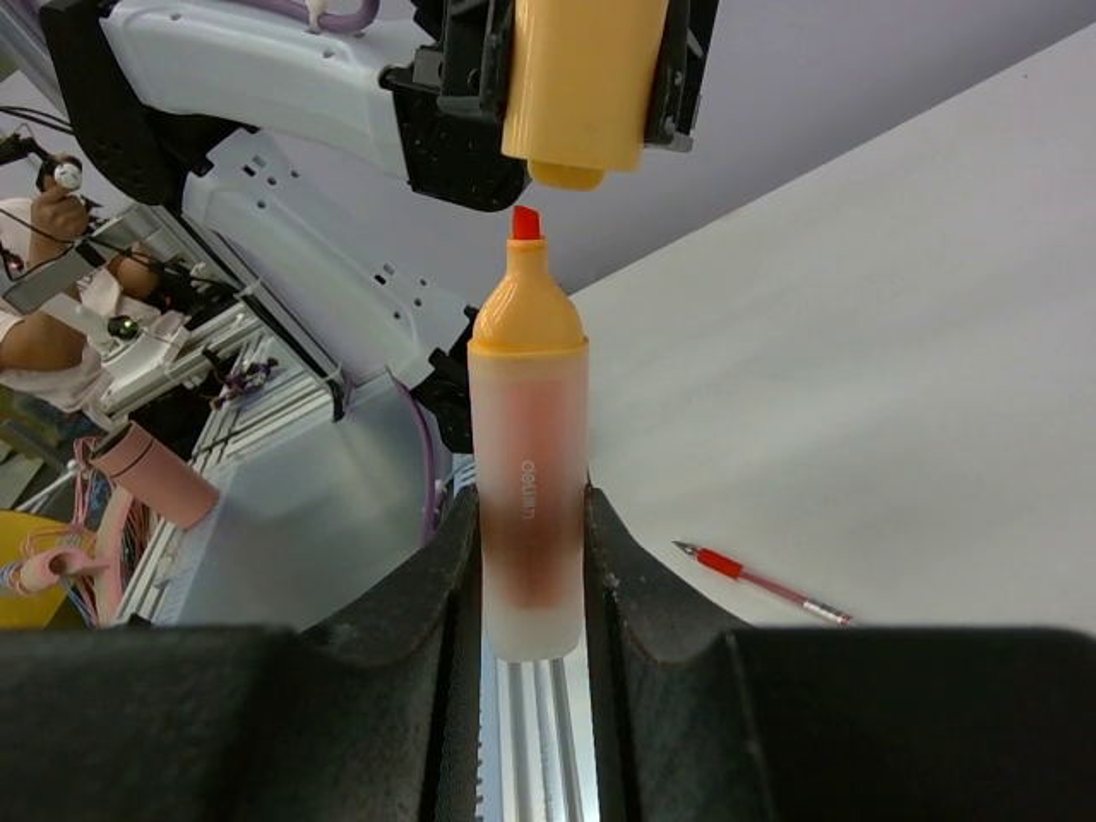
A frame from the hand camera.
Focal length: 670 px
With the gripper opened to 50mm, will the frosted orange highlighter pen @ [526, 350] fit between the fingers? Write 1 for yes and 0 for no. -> 1
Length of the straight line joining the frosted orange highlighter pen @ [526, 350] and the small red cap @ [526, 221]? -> Straight line: 23mm.
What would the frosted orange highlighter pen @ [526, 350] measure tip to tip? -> Looks like 94mm.
